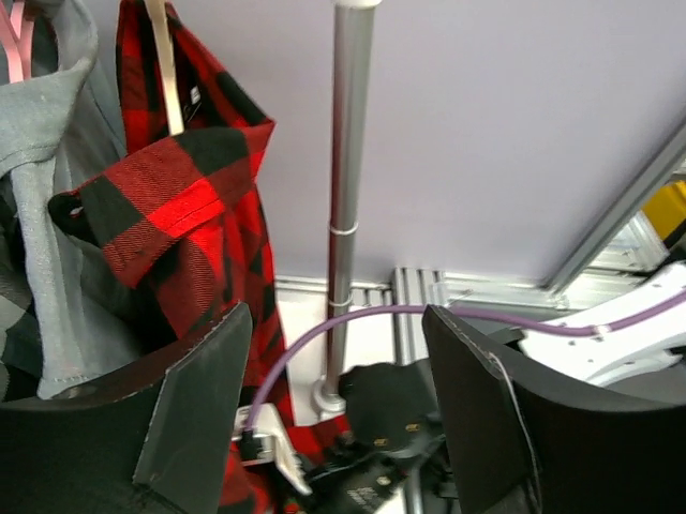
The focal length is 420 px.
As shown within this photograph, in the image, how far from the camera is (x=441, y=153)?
566 millimetres

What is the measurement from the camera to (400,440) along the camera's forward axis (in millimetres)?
255

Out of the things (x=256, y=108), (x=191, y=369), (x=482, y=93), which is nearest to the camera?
(x=191, y=369)

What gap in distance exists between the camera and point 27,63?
25.3cm

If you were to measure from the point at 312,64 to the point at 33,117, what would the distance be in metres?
0.325

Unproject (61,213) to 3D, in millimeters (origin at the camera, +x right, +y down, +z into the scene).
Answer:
(-136, -23, 199)

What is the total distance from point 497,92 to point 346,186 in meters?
0.319

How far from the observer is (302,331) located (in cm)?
65.5

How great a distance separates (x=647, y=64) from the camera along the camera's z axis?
0.468 meters

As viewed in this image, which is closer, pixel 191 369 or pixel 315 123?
pixel 191 369

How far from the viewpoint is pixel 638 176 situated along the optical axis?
1.886 feet

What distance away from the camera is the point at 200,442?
97 mm

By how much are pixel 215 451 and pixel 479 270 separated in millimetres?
709

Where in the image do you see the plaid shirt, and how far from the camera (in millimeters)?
(177, 198), 198 millimeters

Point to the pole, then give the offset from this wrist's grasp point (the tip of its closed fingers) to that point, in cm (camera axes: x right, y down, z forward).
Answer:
[348, 161], offset (0.5, -8.3, 11.6)

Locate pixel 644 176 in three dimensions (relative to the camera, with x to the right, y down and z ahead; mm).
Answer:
(409, -116, 563)

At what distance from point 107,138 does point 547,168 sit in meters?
0.539

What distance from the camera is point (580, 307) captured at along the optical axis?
74.9cm

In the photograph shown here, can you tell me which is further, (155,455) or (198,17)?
(198,17)
